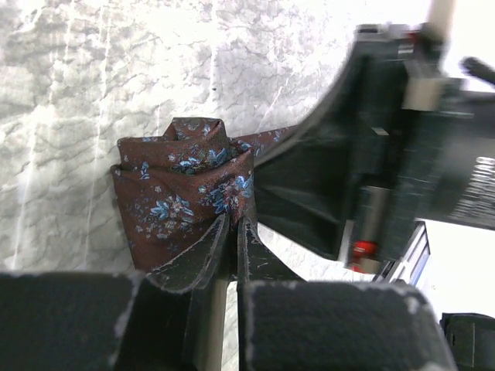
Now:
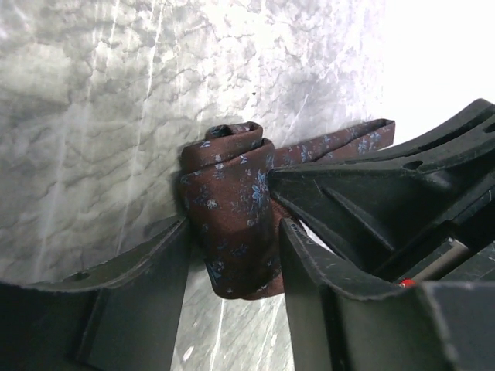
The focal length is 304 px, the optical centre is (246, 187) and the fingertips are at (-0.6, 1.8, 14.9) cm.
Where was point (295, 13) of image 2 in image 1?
[253, 17]
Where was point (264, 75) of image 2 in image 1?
[223, 73]
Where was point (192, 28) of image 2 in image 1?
[140, 41]
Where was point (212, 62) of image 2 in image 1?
[164, 67]
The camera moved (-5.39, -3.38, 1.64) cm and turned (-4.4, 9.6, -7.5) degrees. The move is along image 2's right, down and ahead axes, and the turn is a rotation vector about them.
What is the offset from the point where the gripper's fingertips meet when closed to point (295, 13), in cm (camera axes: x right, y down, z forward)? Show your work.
Match in image 1: (253, 17)
Lens distortion: small
Without the rotation = (253, 17) rotated by (4.4, -9.6, 7.5) degrees = (226, -17)
Shift in x = 226 - 295 = -69 px
Pixels from centre = 226 - 246 = -20 px
Depth = (focal length * move right - pixels from centre * move ahead) / shift = (304 * (-5.39) - (-20) * 1.64) / (-69) = (-1638.56 - (-32.8)) / (-69) = -1605.76 / (-69) = 23.3 cm
Right of the camera ~ 3.8 cm
Down from the camera ~ -13.5 cm
From the fingertips = (right, down, depth) - fingertips = (3.8, -13.5, 23.3) - (-0.6, 1.8, 14.9) = (4.4, -15.3, 8.4) cm
Between the fingers? no
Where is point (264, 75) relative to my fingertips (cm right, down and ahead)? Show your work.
Match in image 1: (223, 73)
Lens distortion: small
Without the rotation = (223, 73) rotated by (4.4, -9.6, 7.5) degrees = (187, 37)
Shift in x = 187 - 264 = -77 px
Pixels from centre = 187 - 246 = -59 px
Depth = (focal length * move right - pixels from centre * move ahead) / shift = (304 * (-5.39) - (-59) * 1.64) / (-77) = (-1638.56 - (-96.76)) / (-77) = -1541.8 / (-77) = 20.0 cm
Right of the camera = (x - centre x) * depth / focal length = (264 - 246) * 20.0 / 304 = 1.2 cm
Down from the camera = (y - centre y) * depth / focal length = (75 - 187) * 20.0 / 304 = -7.4 cm
From the fingertips = (right, down, depth) - fingertips = (1.2, -7.4, 20.0) - (-0.6, 1.8, 14.9) = (1.8, -9.2, 5.1) cm
Between the fingers? no
